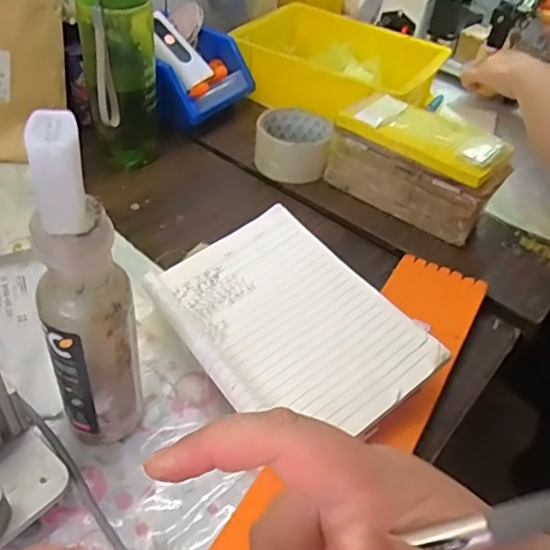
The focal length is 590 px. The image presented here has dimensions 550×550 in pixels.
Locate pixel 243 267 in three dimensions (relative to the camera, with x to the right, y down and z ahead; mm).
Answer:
(-26, -6, 478)

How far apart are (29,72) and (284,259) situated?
325mm

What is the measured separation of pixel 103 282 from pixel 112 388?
8.2 centimetres

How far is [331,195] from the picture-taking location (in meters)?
0.610

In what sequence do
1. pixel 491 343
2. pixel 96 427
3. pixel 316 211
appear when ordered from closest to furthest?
pixel 96 427 → pixel 491 343 → pixel 316 211

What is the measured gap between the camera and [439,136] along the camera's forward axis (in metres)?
0.537

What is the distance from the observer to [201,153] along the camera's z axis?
2.161 ft

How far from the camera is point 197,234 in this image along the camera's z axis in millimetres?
557

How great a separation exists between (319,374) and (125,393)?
136mm

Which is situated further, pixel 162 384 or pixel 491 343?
pixel 491 343

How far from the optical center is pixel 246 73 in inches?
27.75

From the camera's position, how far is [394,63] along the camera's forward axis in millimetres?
749

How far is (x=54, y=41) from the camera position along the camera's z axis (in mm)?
580

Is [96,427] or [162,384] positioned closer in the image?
[96,427]

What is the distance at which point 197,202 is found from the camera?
59.7 centimetres

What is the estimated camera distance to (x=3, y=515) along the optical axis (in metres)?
0.331

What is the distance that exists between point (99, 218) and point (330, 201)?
343 mm

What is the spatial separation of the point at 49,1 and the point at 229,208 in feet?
0.853

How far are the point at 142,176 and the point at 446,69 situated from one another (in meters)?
0.460

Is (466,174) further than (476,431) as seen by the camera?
No

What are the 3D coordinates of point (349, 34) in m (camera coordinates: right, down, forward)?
(0.097, -0.313, 0.762)

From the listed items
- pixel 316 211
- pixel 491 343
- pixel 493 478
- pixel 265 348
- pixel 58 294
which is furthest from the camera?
pixel 493 478

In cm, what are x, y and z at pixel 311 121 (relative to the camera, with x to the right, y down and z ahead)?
(4.1, -17.1, 65.2)
